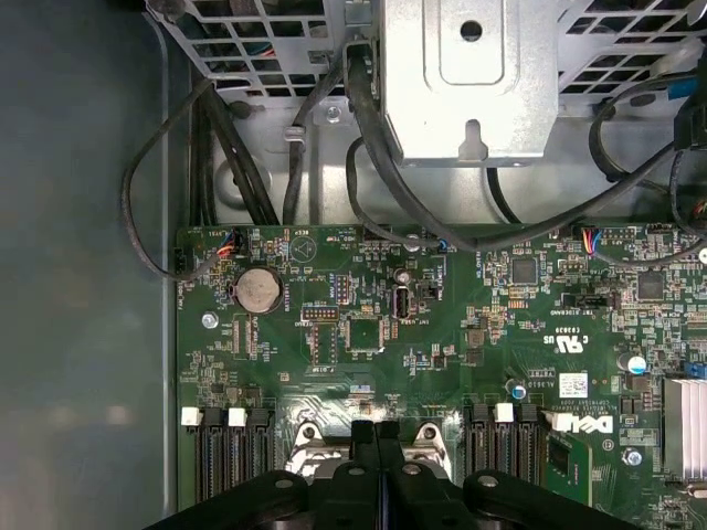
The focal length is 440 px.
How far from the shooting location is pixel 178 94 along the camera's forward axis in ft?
0.674

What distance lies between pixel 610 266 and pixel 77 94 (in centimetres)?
22.3

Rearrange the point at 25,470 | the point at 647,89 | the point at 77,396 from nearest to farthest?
the point at 25,470
the point at 77,396
the point at 647,89

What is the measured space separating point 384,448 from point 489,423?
84 millimetres

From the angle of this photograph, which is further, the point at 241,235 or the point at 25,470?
the point at 241,235

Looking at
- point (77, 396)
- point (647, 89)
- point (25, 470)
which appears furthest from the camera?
point (647, 89)

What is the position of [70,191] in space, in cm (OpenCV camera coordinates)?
(-8.7, -2.4, 13.5)

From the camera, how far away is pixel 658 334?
0.200 metres

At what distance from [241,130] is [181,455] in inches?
6.32

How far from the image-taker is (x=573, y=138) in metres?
0.217

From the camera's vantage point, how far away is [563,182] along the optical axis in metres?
0.215

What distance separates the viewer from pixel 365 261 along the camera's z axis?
8.04 inches

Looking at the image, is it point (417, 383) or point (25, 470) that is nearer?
point (25, 470)

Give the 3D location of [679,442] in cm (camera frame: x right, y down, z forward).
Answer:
(14.4, 7.6, 19.0)

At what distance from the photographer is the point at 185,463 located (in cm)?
20.3

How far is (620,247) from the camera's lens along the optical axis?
0.201 meters

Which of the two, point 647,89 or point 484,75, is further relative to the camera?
point 647,89

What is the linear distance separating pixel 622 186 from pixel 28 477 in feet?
0.763

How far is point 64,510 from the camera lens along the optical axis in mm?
132

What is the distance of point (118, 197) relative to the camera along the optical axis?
0.535 feet

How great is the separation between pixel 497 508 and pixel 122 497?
0.139 meters

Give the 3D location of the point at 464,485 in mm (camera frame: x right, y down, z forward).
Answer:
(29, 55, 110)

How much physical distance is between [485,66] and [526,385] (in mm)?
143
